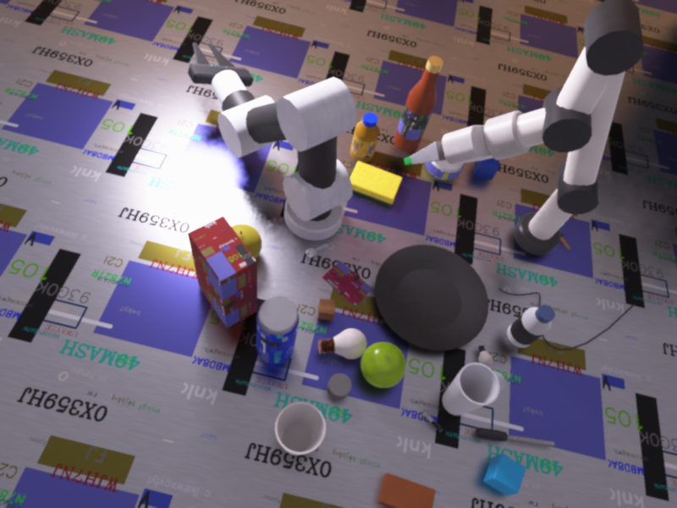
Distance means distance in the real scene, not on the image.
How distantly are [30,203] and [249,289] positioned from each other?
49.5cm

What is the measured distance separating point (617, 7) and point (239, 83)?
2.198 feet

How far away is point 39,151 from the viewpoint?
1.04 meters

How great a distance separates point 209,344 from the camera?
886mm

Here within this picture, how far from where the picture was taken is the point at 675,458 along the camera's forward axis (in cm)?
89.6

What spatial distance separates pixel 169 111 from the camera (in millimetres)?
1144

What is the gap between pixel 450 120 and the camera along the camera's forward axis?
4.109 feet

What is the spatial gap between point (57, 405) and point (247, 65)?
2.835 feet

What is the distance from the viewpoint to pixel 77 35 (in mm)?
1226

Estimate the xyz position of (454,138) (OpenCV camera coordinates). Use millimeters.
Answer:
(193, -193, 850)

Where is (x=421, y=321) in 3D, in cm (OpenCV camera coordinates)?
(15.7, 12.7, 96.0)

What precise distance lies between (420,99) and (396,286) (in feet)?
1.29

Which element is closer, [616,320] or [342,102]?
[342,102]

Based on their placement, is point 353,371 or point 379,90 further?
point 379,90

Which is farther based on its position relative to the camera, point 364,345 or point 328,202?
point 328,202

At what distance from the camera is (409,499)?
781mm

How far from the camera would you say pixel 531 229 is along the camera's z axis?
1061 mm
